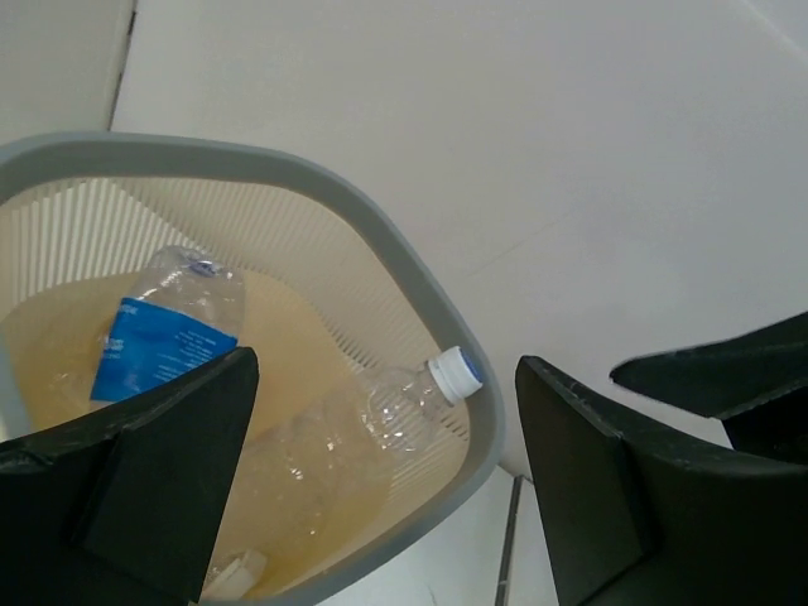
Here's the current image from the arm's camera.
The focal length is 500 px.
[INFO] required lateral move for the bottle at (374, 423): Left
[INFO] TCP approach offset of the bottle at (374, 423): 6 centimetres
